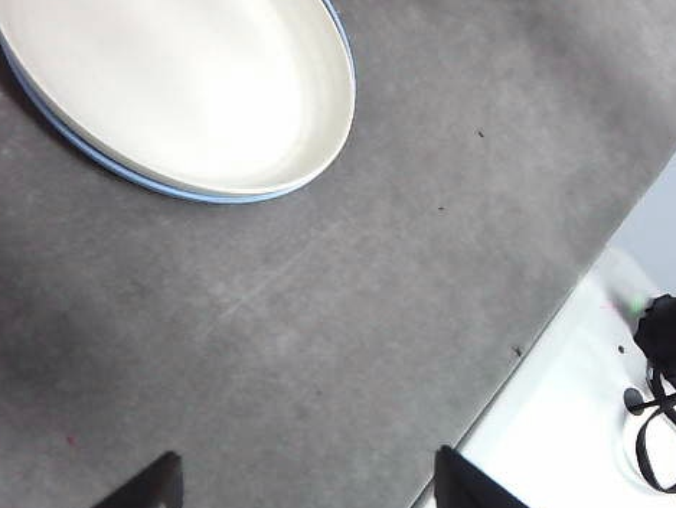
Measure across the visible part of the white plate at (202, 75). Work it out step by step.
Real size ≈ 18.8 cm
Edge pixels: (22, 82), (353, 82)
Size in the image = 353 - 22 = 331 px
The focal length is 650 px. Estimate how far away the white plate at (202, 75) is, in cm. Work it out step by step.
Distance = focal length * real size / size in the image = 650 * 18.8 / 331 = 36.9 cm
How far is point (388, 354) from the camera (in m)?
0.382
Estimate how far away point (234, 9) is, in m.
0.401
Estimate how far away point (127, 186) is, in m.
0.338
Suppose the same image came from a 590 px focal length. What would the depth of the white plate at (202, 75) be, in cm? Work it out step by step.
Distance = focal length * real size / size in the image = 590 * 18.8 / 331 = 33.5 cm
